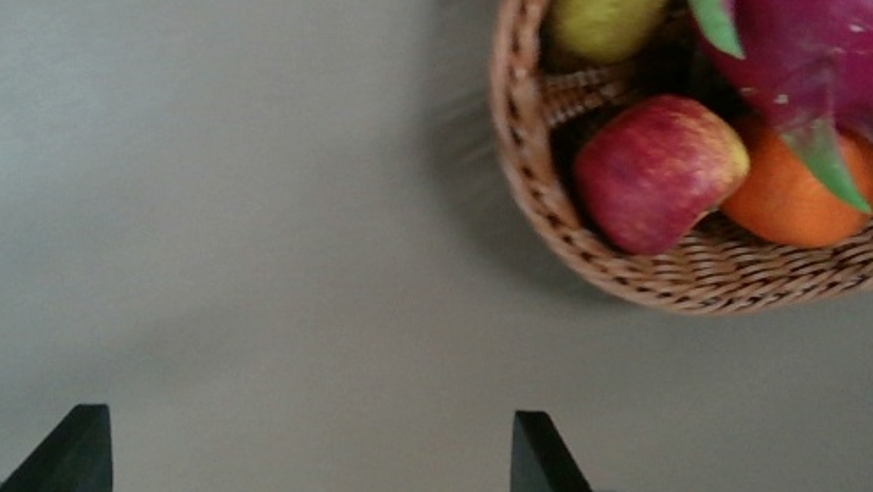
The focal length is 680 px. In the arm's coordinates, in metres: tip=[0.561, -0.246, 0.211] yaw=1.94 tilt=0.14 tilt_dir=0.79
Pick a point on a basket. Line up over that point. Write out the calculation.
Basket: pixel (526, 132)
Where the gripper would land: (314, 222)
Gap right in the picture ≈ 0.096 m
Gap up in the picture ≈ 0.056 m
Picture right, in the arm's axes = (cos(yaw), sin(yaw)) = (cos(1.94), sin(1.94)) = (-0.361, 0.933)
Picture up, in the arm's axes = (-sin(yaw), cos(yaw)) = (-0.933, -0.361)
Move = gap right × picture right + gap up × picture up = 0.096 × (-0.361, 0.933) + 0.056 × (-0.933, -0.361) = (-0.087, 0.069) m
Goal = tip + move = (0.561, -0.246) + (-0.087, 0.069) = (0.474, -0.177) m
Length of the move = √((-0.087)² + 0.069²) = 0.111 m
Lined up before the move (within 0.02 m)? 0.111 ≥ 0.02, so no
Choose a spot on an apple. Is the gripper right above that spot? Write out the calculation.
Apple: pixel (656, 171)
Where the gripper would land: (314, 222)
Gap right in the picture ≈ 0.148 m
Gap up in the picture ≈ 0.040 m
Picture right, in the arm's axes = (cos(yaw), sin(yaw)) = (cos(1.94), sin(1.94)) = (-0.361, 0.933)
Picture up, in the arm's axes = (-sin(yaw), cos(yaw)) = (-0.933, -0.361)
Move = gap right × picture right + gap up × picture up = 0.148 × (-0.361, 0.933) + 0.040 × (-0.933, -0.361) = (-0.091, 0.124) m
Goal = tip + move = (0.561, -0.246) + (-0.091, 0.124) = (0.470, -0.122) m
Length of the move = √((-0.091)² + 0.124²) = 0.154 m
Lined up (within 0.02 m)? 0.154 ≥ 0.02, so no
